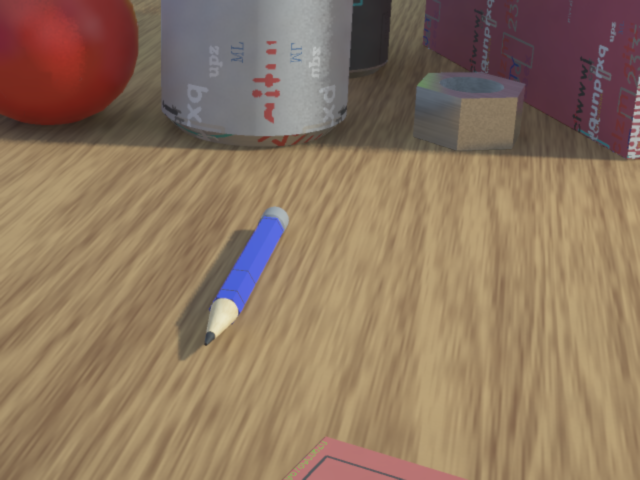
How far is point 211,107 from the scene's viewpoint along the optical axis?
43.9cm

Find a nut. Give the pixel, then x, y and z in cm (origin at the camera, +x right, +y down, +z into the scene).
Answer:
(468, 111), at (5.5, -4.8, 44.9)

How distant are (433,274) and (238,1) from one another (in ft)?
0.446

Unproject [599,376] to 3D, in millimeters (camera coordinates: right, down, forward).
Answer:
(67, 33, 290)

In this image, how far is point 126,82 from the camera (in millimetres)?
457

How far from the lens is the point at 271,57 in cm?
43.0

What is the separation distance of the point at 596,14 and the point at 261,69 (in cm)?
13.4

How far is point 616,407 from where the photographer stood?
27.7cm

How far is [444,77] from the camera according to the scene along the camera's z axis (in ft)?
1.558

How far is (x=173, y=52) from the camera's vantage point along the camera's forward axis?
0.444 m

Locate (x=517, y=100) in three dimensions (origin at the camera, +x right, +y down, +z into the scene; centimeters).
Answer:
(7.4, -5.2, 45.2)

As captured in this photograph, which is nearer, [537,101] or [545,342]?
[545,342]

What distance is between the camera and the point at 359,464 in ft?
0.643

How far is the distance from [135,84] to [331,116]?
0.363 feet

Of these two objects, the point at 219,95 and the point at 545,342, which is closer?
the point at 545,342

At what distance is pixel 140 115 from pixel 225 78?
0.195 feet

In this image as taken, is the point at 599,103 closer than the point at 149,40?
Yes

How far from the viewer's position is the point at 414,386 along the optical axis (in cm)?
28.2
